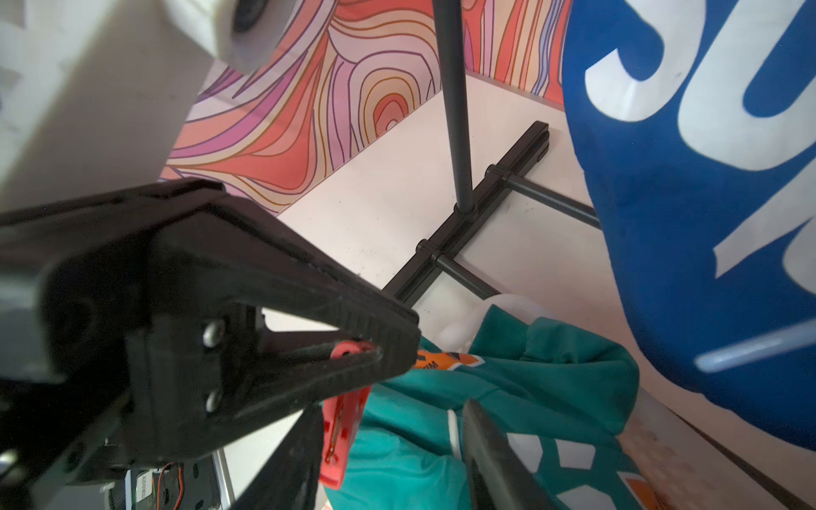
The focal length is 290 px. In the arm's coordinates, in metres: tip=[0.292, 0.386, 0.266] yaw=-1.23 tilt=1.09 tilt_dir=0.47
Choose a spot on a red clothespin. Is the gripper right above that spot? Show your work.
Red clothespin: pixel (349, 415)
Where the gripper would land: (434, 443)
Offset right in the image ≈ -0.021 m
Offset up in the image ≈ 0.003 m
Image right, in the arm's axes = (cos(yaw), sin(yaw)) = (cos(-1.23), sin(-1.23)) = (0.334, -0.942)
Image up, in the arm's axes = (-sin(yaw), cos(yaw)) = (0.942, 0.334)
Move = offset right × image right + offset up × image up = -0.021 × (0.334, -0.942) + 0.003 × (0.942, 0.334) = (-0.004, 0.021) m
New position = tip + move = (0.292, 0.386) + (-0.004, 0.021) = (0.288, 0.407) m
Length of the move = √((-0.004)² + 0.021²) = 0.021 m
Lined up (within 0.02 m)? 0.021 ≥ 0.02, so no
